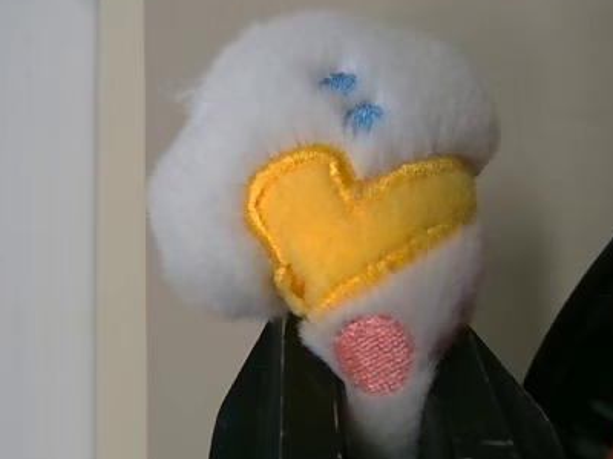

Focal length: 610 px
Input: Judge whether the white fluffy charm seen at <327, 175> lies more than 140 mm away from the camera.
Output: no
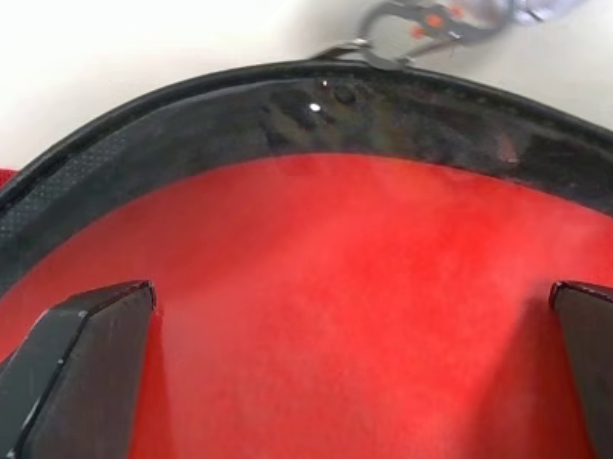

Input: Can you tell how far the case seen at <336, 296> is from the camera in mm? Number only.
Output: 105
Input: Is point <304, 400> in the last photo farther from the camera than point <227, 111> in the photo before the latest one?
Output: yes
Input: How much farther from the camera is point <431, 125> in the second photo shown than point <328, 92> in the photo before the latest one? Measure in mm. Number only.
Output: 50
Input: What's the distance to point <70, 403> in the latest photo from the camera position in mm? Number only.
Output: 66
